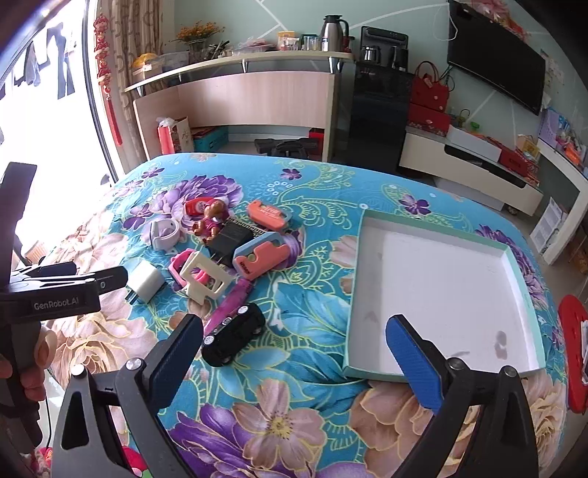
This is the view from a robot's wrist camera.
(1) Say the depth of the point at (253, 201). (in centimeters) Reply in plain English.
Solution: In this image, the depth of the point at (253, 201) is roughly 34.4 centimeters.
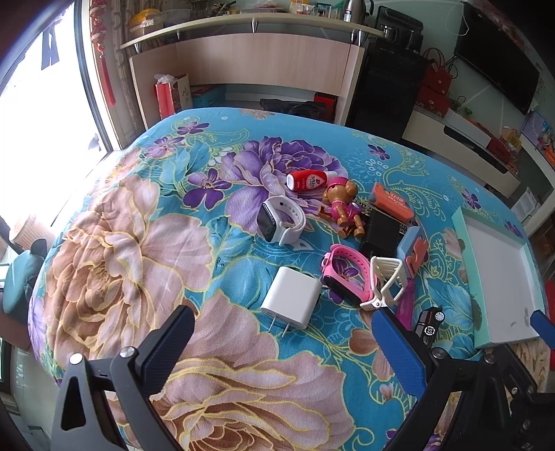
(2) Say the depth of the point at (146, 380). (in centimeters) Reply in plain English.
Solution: In this image, the depth of the point at (146, 380) is roughly 5.5 centimeters.
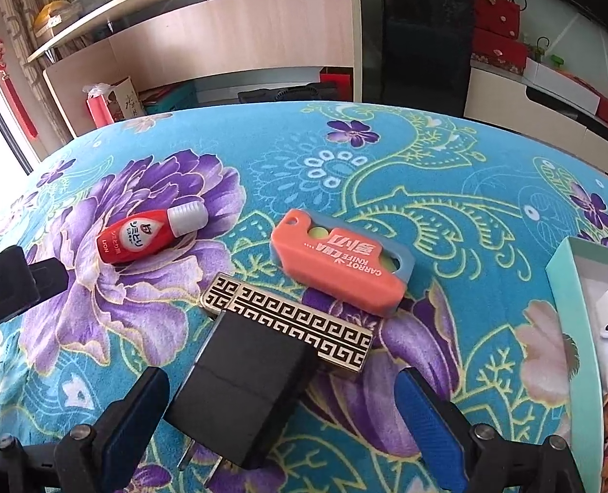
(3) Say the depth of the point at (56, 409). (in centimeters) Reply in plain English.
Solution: In this image, the depth of the point at (56, 409) is roughly 9.9 centimeters.
